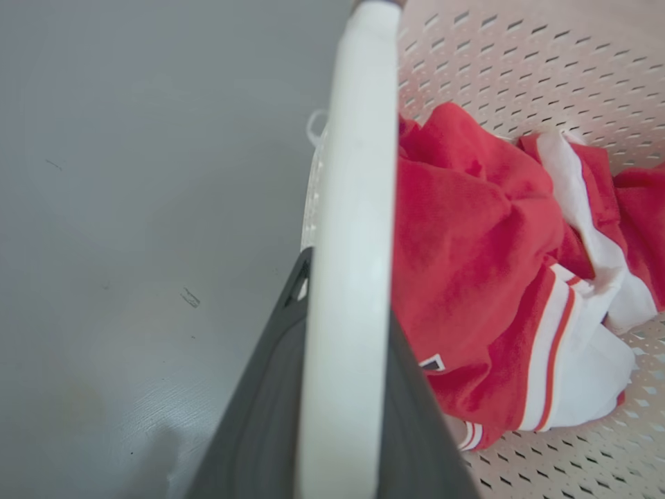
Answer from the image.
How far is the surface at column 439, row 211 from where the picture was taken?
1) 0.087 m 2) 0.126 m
2) 0.126 m
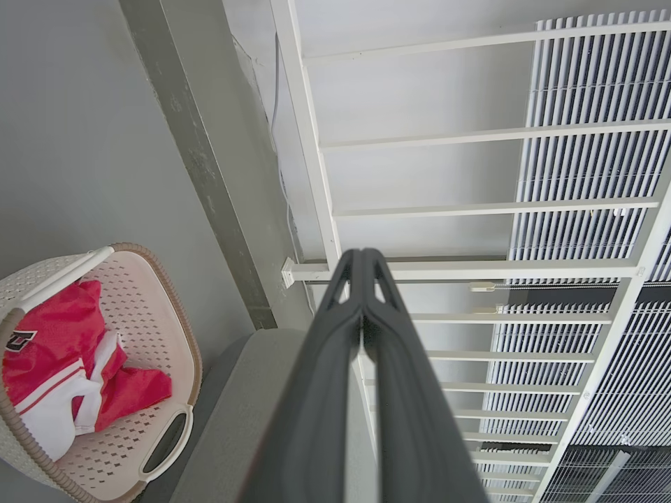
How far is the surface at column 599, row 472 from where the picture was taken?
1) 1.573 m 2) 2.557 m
1) 1.573 m
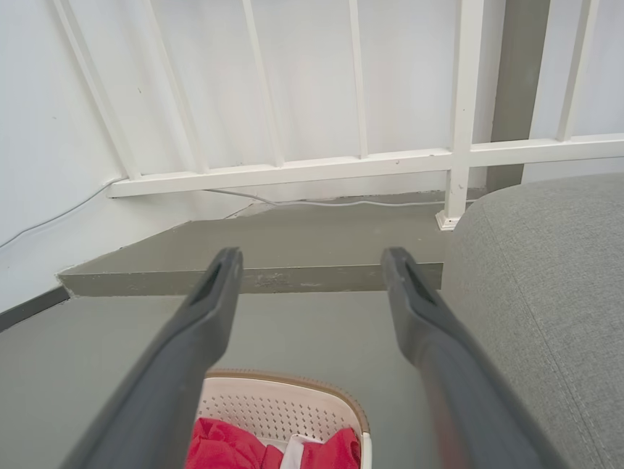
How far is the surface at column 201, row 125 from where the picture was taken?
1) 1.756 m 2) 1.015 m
2) 1.015 m
